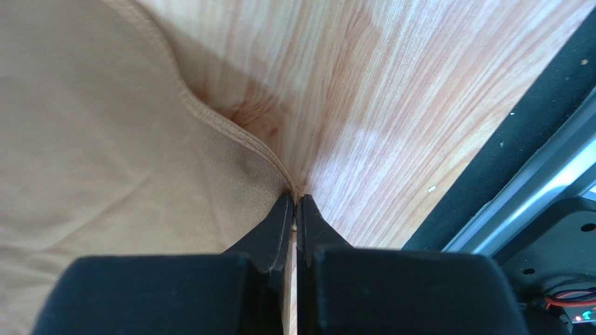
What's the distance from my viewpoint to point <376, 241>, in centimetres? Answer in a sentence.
The camera sees point <376, 241> at a depth of 18.8 cm.
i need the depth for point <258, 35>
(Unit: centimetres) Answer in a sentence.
The distance between the lens and point <258, 35> is 12.4 cm.
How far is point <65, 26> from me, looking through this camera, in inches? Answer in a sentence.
Point <65, 26> has a depth from the camera of 5.3 in.
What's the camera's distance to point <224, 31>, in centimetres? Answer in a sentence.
The distance between the lens and point <224, 31> is 12.5 cm.
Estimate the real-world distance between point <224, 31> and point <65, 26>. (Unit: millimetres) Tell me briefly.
Straight-line distance, point <224, 31> to point <65, 26>: 75 mm.
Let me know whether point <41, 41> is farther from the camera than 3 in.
Yes
